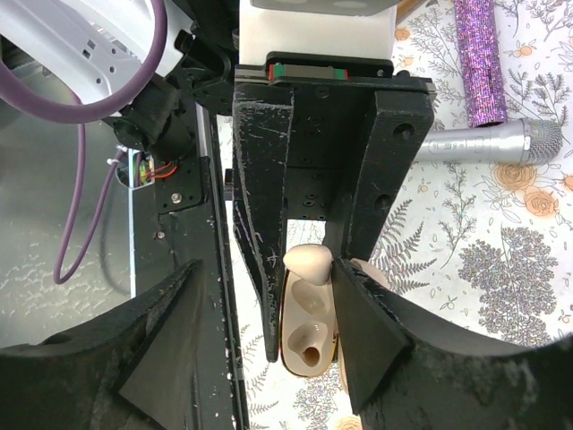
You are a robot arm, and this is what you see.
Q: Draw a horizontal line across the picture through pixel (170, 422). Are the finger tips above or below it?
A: above
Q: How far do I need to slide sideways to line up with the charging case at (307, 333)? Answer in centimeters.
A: 1.6 right
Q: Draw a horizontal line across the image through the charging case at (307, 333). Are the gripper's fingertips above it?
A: yes
